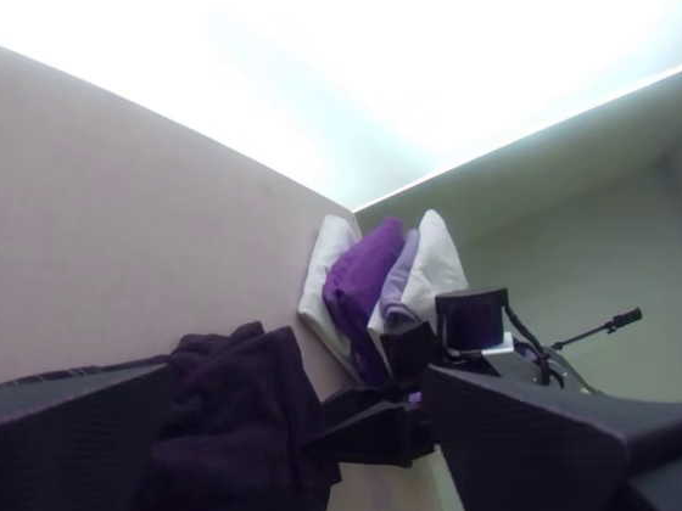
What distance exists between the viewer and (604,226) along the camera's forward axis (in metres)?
1.639

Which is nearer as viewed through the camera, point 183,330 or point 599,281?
point 183,330

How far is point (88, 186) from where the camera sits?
273 millimetres

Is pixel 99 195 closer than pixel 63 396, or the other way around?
pixel 63 396

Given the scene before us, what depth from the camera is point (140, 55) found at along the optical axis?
432mm

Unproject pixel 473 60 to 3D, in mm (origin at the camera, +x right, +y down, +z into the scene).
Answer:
(247, -354, 682)

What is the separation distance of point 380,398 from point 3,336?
0.325 meters

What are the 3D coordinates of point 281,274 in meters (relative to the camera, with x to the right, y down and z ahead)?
(-0.068, 0.022, 0.486)

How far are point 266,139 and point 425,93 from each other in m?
0.311

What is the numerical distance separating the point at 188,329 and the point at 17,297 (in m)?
0.146

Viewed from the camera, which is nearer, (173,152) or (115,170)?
(115,170)

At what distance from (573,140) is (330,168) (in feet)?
2.590

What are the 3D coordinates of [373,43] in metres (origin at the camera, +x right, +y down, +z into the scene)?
(0.056, -0.325, 0.585)

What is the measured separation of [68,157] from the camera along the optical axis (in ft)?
0.862

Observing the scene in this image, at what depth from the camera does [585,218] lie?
167.6cm

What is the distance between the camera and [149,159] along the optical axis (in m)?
0.349

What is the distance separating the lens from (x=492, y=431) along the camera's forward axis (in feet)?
0.247

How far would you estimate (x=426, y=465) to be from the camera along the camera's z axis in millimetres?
676

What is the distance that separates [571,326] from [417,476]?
1.352 m

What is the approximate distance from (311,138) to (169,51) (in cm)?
35.1

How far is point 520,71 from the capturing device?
0.746 m

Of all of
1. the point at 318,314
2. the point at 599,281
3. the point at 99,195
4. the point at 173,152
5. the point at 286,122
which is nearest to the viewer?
the point at 99,195

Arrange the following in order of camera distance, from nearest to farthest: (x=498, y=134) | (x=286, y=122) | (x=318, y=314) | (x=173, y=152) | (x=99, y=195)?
(x=99, y=195)
(x=173, y=152)
(x=318, y=314)
(x=286, y=122)
(x=498, y=134)
